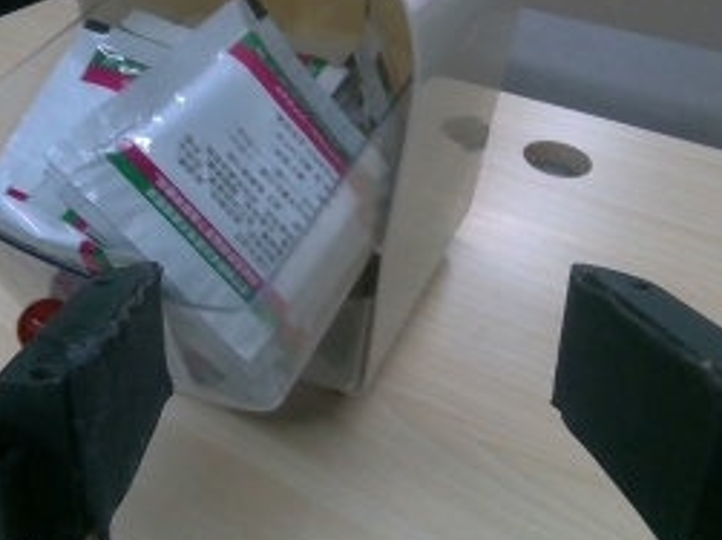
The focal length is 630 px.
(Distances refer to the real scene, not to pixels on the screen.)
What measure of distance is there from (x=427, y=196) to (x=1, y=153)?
15.3 centimetres

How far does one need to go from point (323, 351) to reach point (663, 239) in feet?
0.838

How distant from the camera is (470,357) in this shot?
0.323m

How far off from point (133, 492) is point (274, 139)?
0.169 metres

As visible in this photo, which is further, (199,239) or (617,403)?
(199,239)

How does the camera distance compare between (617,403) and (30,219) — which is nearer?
(617,403)

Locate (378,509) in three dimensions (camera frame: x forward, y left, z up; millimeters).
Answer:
(260, -7, -99)

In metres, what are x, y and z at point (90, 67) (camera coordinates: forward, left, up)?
(0.201, 0.091, 0.068)

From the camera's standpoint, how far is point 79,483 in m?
0.067

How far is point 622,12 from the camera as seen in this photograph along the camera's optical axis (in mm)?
1399

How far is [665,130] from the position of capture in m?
1.663

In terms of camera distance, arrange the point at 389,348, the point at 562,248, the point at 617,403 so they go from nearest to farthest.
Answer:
the point at 617,403 < the point at 389,348 < the point at 562,248

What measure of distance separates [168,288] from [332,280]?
54mm

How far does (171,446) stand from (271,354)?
0.426ft

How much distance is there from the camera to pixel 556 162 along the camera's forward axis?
463 mm

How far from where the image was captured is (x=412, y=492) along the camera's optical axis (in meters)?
0.267

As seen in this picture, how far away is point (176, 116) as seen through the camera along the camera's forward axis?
0.150 meters

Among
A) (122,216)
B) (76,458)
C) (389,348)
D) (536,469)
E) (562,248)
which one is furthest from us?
(562,248)

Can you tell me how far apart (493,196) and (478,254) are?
6.2 centimetres

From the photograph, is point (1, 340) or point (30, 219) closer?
point (30, 219)

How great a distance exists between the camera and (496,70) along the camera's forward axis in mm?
291

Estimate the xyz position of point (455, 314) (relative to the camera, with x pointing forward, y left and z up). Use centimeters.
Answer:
(34.4, -5.0, -2.4)

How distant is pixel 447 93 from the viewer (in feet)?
0.697
